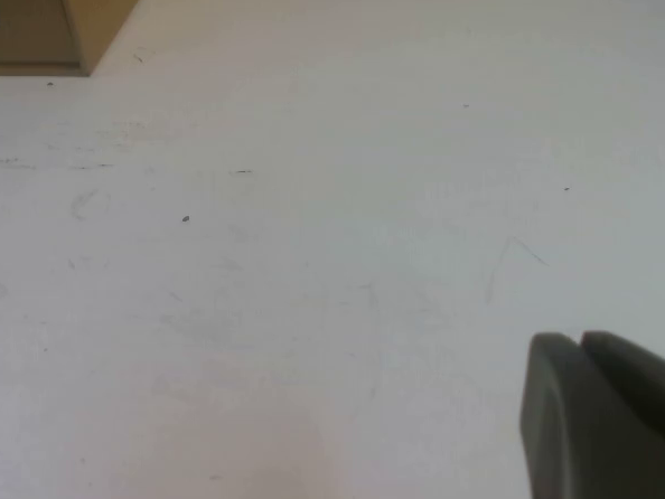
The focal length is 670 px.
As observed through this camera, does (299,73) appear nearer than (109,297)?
No

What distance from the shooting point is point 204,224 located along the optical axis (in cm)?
32.0

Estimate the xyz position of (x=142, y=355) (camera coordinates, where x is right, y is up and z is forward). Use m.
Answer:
(-0.074, -0.041, 0.262)

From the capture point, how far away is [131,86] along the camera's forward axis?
1.397ft

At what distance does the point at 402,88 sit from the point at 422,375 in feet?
0.69

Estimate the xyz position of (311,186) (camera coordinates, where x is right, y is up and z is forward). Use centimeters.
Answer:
(-1.0, 3.2, 34.0)

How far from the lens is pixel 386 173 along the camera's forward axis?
13.60 inches

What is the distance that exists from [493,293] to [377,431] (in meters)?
0.08

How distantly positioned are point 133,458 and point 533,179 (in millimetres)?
226

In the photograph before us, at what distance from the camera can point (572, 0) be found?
1.609ft

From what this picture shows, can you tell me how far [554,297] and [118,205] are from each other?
0.21 meters

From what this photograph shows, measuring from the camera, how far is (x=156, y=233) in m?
0.32

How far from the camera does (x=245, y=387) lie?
25.0cm

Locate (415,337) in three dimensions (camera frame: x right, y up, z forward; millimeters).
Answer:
(33, -35, 266)

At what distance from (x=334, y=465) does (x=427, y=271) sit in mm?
101

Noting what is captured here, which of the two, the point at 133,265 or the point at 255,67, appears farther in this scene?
the point at 255,67

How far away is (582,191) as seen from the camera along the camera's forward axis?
12.98 inches

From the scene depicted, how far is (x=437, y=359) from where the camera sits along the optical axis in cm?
25.8

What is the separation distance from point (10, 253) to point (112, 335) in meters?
0.08

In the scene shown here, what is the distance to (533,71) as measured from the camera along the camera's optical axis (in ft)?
1.37

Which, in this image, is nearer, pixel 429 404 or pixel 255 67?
pixel 429 404
